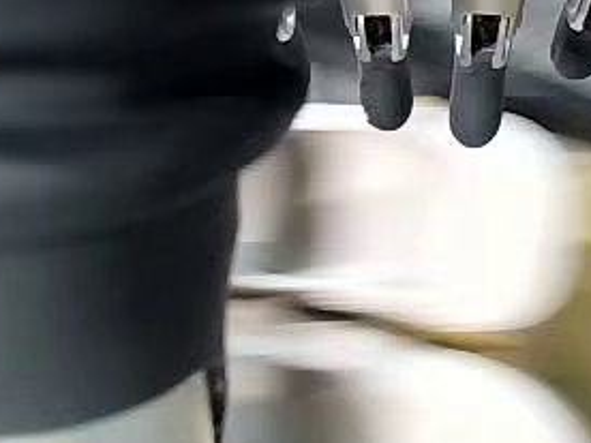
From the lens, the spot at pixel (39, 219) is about 4.4 cm away.
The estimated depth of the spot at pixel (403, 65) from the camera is 14.5 cm.
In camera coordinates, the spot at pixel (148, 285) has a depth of 4.9 cm.
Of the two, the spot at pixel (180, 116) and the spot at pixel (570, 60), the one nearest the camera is the spot at pixel (180, 116).
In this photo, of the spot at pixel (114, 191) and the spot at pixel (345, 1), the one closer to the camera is the spot at pixel (114, 191).
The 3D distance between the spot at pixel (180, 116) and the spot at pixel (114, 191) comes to 0.6 cm.
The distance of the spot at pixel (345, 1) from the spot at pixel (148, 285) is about 8.5 cm.
